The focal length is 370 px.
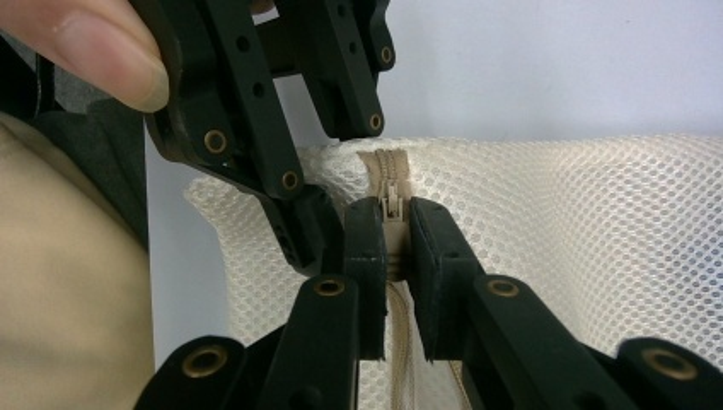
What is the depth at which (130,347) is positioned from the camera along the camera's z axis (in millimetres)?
198

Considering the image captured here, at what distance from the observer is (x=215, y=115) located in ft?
0.317

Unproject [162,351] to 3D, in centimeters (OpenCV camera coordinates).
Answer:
(-8.6, 6.4, 16.0)

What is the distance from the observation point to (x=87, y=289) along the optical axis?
19.8cm

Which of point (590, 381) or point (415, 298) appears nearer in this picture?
point (590, 381)

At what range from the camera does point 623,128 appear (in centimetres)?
19.7

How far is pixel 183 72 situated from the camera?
8.8cm

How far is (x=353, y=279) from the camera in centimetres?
7.4

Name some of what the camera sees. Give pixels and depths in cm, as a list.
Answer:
- tan zipper slider (393, 209): 9.5 cm

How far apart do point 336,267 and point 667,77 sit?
0.763 ft

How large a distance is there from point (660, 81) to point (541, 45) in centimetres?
7.1

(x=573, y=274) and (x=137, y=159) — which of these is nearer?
(x=573, y=274)

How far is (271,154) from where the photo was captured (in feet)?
0.333

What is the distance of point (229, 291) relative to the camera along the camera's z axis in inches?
6.19

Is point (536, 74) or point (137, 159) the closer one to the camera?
point (536, 74)

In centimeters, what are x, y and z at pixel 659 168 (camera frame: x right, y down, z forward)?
(13.4, -1.6, 16.5)

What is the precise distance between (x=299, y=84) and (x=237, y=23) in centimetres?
9.8

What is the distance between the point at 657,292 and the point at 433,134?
0.408 feet
